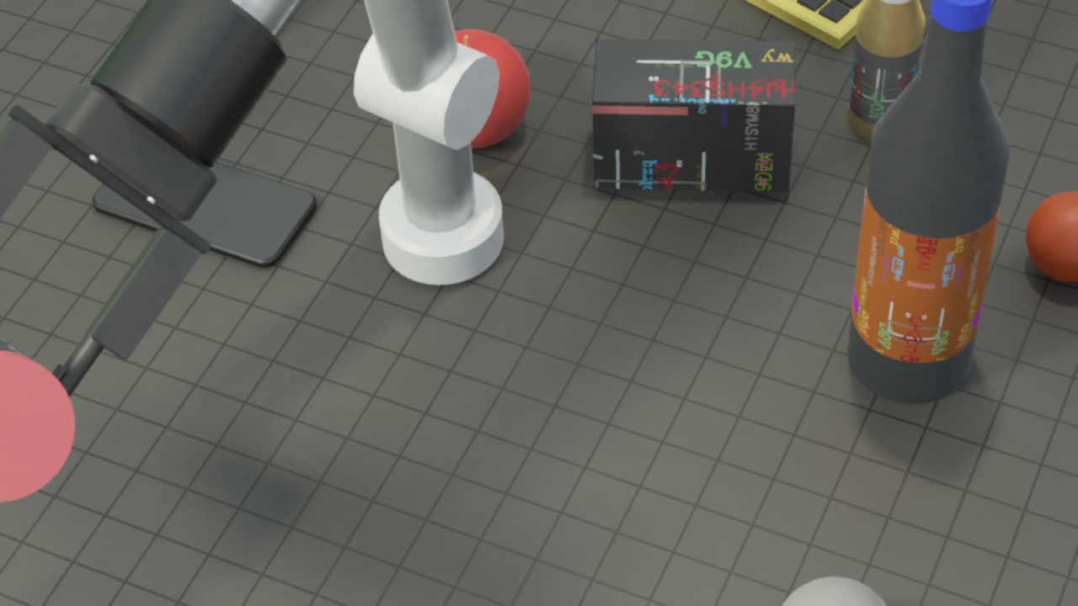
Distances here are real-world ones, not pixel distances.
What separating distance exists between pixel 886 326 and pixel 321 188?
403 mm

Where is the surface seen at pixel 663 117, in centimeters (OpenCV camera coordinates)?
(8.0, -11.9, 138.2)

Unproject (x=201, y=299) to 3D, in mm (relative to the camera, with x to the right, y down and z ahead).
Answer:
(-217, -2, 1387)

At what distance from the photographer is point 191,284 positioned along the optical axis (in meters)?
1.395

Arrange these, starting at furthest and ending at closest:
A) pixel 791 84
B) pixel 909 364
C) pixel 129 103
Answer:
pixel 791 84 → pixel 909 364 → pixel 129 103

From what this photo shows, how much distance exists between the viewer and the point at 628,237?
1.408 metres

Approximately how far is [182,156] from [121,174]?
3.0cm

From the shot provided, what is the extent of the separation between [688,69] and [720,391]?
0.216m

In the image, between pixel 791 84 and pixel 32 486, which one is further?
pixel 791 84

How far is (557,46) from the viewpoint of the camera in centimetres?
152.8

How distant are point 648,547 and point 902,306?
20.2 centimetres

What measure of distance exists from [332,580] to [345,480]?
0.071 meters

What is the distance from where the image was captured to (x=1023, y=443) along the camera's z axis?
1.289 meters

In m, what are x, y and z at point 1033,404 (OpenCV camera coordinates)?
(0.300, 0.061, 1.307)

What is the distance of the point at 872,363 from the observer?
1.299 metres

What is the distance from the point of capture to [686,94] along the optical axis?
4.513 feet

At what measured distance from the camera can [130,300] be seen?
40.98 inches

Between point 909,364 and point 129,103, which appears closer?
point 129,103

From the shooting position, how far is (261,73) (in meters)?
1.035

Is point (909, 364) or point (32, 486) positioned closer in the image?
point (32, 486)

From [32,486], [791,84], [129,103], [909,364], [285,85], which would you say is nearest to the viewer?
[32,486]

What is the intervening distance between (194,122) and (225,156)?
455 mm

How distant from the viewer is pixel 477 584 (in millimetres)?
1239
